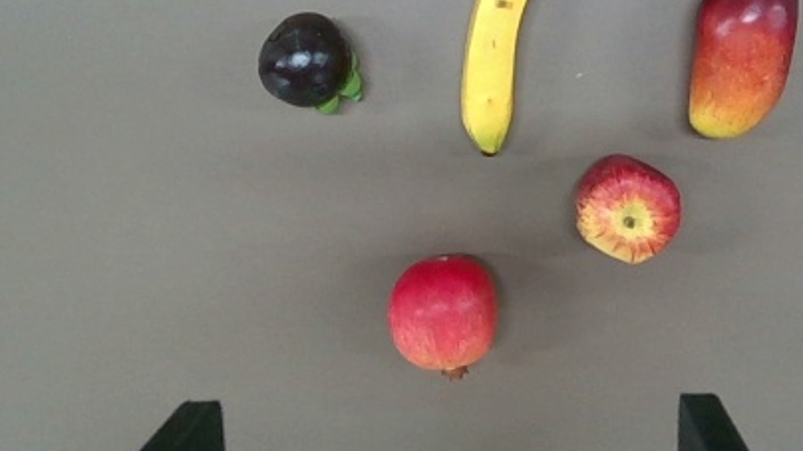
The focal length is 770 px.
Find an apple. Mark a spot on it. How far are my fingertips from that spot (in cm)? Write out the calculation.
Where the fingertips would meet: at (456, 414), depth ≈ 16.4 cm
Apple: at (625, 199), depth ≈ 49.4 cm
Ahead = object depth − fingertip depth = 49.4 − 16.4 = 33.0 cm
Right of the fingertips ≈ 8.7 cm
Down from the fingertips ≈ -1.4 cm
Straight-line distance = √(ahead² + right² + down²) = √(33.0² + 8.7² + (-1.4)²) = 34.2 cm
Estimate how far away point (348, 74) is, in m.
0.516
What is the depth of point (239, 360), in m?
0.598
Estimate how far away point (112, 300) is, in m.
0.591
